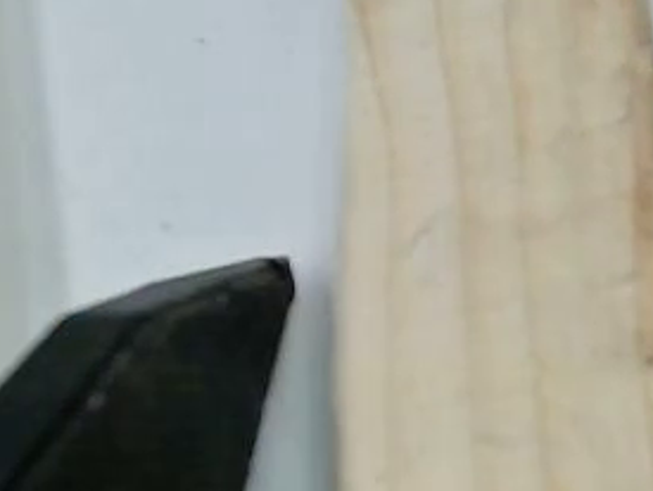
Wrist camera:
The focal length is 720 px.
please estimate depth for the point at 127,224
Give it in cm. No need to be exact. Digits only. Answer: 12
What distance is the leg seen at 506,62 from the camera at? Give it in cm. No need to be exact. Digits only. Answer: 9
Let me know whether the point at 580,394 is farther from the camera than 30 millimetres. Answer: Yes.
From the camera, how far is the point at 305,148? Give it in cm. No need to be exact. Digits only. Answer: 12
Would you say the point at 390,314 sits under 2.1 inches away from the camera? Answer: No.
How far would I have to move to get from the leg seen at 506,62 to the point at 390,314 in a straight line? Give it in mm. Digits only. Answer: 34
